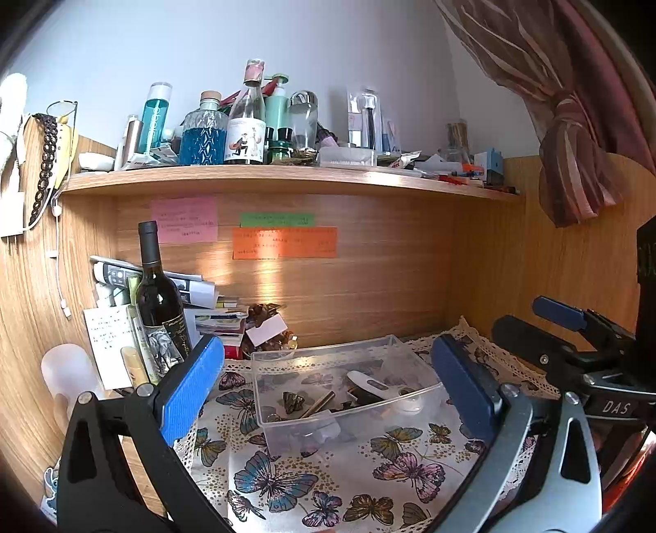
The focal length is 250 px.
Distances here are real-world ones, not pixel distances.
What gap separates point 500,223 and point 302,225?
1.359 feet

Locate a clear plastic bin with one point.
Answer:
(287, 361)

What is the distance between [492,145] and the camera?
466mm

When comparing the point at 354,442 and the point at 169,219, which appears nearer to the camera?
the point at 354,442

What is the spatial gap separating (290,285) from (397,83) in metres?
0.553

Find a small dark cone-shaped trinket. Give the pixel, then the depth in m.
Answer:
(292, 401), 0.328 m

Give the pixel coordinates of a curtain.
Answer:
(574, 164)

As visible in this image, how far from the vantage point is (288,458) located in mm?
244

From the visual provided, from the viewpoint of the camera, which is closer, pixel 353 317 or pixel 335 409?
pixel 335 409

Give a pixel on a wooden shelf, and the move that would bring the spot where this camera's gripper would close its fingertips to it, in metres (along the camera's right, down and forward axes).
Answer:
(287, 176), offset (-0.044, -0.130, 0.128)

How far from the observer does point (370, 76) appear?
0.470 meters

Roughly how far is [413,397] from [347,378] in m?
0.163

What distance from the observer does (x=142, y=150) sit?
0.279 m

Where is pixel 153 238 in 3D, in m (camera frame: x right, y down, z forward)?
(-0.227, -0.034, 0.268)

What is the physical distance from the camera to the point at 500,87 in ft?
1.259

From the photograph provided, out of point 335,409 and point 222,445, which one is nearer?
point 222,445

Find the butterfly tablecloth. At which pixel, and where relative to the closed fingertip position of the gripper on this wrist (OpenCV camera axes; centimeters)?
(312,480), offset (-1.9, 21.8, 8.4)

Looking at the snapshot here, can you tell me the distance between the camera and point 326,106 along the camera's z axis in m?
0.466

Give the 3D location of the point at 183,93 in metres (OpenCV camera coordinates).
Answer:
(-0.307, -0.363, 0.374)

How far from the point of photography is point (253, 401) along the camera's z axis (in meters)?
0.342

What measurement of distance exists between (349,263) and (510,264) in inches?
13.55

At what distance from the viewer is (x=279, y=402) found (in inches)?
13.80

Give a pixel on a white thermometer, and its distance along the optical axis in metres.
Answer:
(367,381), 0.384 metres
